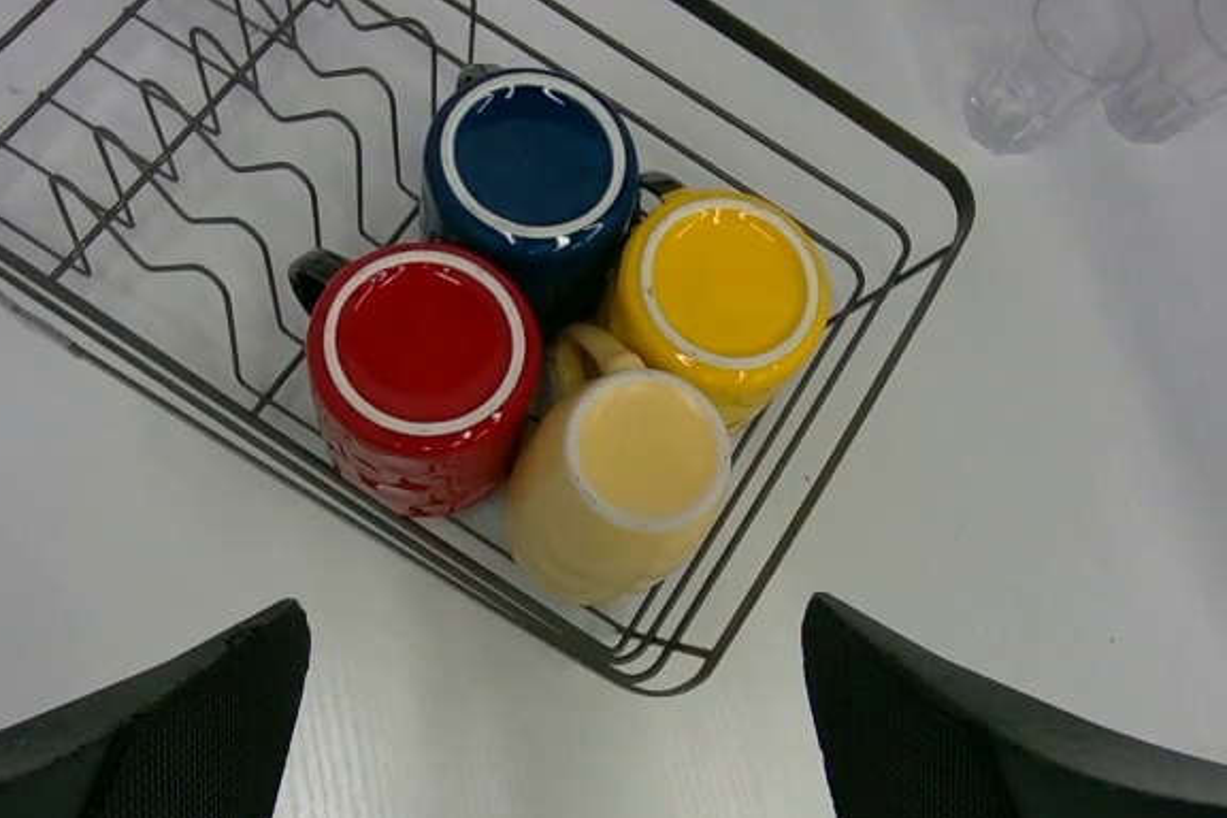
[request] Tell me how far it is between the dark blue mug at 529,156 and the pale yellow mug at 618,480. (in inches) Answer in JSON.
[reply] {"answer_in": 5.3}
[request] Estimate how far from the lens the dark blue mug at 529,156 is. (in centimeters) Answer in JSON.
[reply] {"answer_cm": 31.4}
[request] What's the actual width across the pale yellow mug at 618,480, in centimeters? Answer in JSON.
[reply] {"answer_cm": 7.1}
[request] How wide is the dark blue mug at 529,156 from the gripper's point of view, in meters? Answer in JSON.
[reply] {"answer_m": 0.083}
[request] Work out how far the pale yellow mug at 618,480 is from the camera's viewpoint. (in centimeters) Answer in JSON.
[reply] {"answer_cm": 27.2}
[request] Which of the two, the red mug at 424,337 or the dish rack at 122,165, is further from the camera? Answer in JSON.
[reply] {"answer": "dish rack"}
